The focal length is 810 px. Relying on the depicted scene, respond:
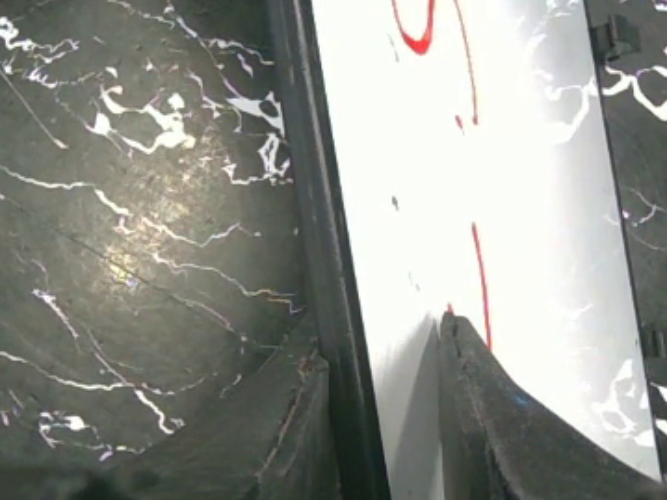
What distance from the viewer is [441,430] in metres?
0.13

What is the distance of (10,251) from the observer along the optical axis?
14.00 inches

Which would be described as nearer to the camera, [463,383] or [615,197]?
[463,383]

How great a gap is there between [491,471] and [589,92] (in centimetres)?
34.2

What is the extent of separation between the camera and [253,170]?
37.2cm

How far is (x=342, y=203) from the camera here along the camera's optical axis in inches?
4.62

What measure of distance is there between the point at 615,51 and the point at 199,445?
0.36m

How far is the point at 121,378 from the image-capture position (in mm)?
361

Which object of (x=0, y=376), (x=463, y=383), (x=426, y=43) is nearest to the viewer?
(x=463, y=383)

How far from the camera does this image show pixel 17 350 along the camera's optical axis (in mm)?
355

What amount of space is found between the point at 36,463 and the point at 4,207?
110 mm

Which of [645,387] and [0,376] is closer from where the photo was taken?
[0,376]

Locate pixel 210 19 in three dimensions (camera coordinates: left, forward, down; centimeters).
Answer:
(5.5, 37.0, -10.5)

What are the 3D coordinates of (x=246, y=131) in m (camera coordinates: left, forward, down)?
(0.039, 0.372, -0.055)

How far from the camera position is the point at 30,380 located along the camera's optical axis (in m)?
0.35

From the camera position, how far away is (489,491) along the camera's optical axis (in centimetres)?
7.5

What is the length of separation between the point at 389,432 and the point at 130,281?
0.857ft

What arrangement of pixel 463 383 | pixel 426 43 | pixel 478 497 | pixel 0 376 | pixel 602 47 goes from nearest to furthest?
pixel 478 497 → pixel 463 383 → pixel 426 43 → pixel 0 376 → pixel 602 47

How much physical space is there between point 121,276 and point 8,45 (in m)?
0.11

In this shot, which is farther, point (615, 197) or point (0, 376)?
point (615, 197)

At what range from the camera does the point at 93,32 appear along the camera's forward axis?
0.36m

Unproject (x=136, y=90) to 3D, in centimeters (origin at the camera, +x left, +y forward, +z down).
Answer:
(8.7, 36.5, -7.1)

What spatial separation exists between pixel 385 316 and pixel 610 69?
321 mm
